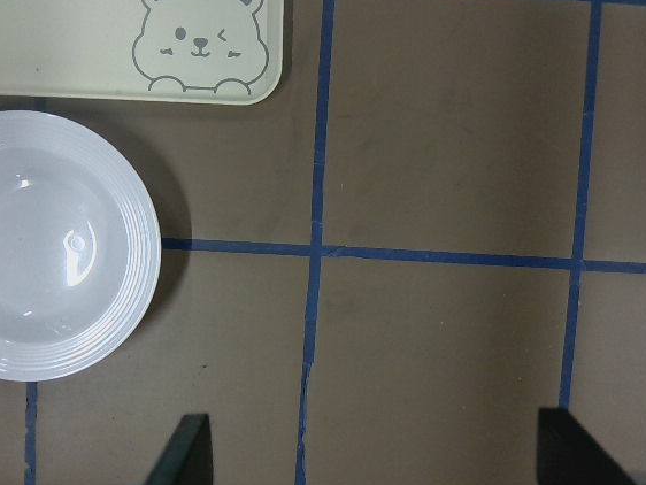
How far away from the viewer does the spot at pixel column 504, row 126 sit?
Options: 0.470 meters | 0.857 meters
0.470 meters

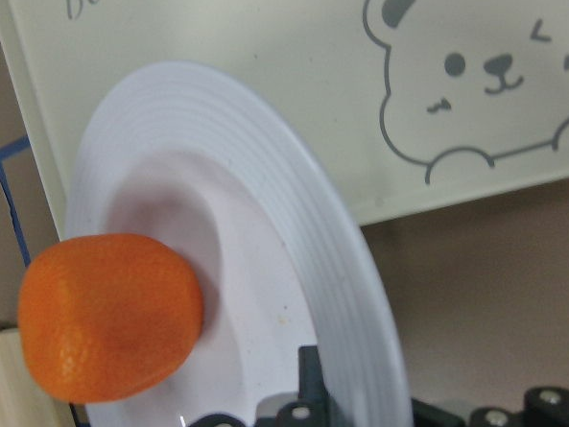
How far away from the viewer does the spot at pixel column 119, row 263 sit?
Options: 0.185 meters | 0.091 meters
0.185 meters

